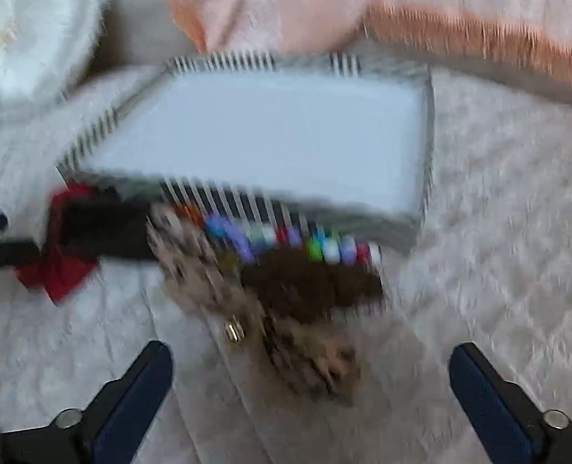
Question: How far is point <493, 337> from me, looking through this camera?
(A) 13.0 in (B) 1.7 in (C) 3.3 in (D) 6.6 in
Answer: D

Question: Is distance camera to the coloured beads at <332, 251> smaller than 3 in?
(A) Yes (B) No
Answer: B

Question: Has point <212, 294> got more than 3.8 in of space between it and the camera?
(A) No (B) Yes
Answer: B

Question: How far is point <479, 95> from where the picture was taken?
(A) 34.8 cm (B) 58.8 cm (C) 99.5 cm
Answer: A

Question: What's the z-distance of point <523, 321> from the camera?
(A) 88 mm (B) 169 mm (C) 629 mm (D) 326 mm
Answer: B

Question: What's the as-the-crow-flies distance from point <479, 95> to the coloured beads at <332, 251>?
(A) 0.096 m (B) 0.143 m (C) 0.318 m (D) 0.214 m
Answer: C

